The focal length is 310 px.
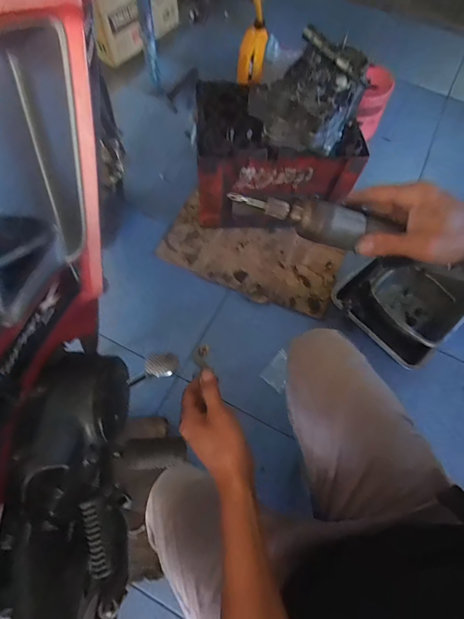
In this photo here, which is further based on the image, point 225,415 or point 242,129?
point 242,129

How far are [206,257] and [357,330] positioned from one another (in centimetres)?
49.4

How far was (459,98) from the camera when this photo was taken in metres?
1.242

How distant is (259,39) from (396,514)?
166.0 centimetres

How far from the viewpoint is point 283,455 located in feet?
2.436

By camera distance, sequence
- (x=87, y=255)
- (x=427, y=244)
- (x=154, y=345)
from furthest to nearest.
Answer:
(x=154, y=345) > (x=87, y=255) > (x=427, y=244)

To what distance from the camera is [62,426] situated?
0.405 m

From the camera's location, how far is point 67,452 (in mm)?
396

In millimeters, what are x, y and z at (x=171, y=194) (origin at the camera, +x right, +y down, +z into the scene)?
(-210, -396, 1066)

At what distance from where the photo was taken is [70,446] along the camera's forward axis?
0.401 metres

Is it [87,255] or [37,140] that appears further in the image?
[87,255]

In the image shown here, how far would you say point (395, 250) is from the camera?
0.302 metres

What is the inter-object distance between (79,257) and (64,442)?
0.241 metres

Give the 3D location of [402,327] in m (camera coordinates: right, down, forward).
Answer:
(0.444, 0.048, 0.808)

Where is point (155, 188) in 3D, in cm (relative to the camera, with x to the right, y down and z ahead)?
(-26.3, -41.5, 106.1)

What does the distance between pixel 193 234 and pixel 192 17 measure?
5.309ft

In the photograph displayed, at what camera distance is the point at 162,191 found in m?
1.073

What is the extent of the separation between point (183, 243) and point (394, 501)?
822 mm

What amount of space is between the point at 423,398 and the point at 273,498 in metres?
0.480

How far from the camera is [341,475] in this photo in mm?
422

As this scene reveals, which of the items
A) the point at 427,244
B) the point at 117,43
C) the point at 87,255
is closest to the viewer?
the point at 427,244

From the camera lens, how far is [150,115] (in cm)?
128.0

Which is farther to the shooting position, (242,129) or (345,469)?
(242,129)
